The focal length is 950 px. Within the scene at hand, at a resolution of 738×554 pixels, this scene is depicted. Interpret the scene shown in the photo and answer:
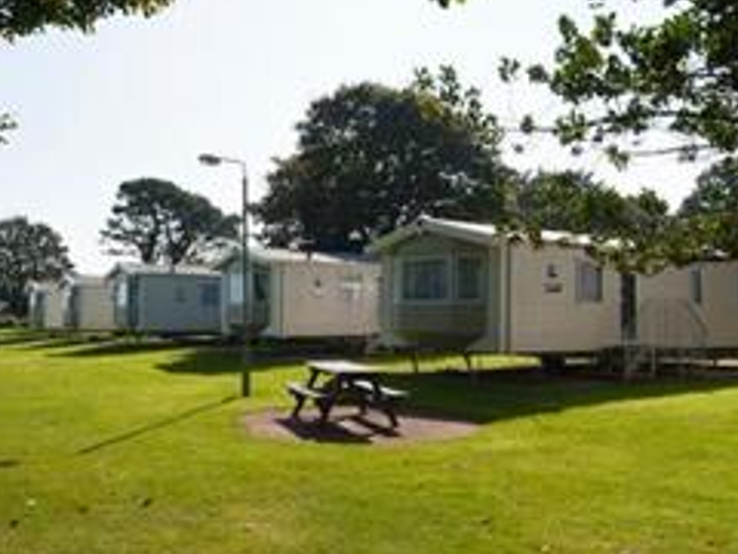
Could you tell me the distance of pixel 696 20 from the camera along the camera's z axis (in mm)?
5495

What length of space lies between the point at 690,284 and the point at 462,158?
101ft

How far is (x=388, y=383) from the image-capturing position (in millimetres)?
22543

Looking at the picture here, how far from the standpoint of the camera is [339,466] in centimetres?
1124

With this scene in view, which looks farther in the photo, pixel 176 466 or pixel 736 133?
pixel 176 466

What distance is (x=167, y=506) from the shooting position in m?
9.00

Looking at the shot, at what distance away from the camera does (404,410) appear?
17.1 metres

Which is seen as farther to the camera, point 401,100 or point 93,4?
point 401,100

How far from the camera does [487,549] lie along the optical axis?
303 inches

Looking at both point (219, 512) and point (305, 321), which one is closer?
point (219, 512)

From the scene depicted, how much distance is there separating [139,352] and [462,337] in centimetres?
1421

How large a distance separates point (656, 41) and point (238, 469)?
281 inches

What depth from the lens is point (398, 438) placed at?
44.8 ft

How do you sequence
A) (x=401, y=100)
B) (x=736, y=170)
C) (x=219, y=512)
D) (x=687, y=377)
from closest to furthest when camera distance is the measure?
1. (x=736, y=170)
2. (x=219, y=512)
3. (x=687, y=377)
4. (x=401, y=100)

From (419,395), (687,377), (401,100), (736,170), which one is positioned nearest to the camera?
(736,170)

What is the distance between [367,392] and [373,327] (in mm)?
21231

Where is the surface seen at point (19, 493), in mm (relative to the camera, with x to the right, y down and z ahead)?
(-3618, 2246, 9526)

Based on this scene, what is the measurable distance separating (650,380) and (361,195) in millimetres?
35283

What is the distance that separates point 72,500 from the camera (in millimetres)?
9231

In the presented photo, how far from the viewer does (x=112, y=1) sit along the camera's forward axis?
11914mm

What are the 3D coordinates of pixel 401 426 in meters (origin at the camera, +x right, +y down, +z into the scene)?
(0.48, 2.37, 15.03)

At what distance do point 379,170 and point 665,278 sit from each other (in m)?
31.8

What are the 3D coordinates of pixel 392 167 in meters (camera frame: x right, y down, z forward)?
(1.27, -6.51, 57.11)
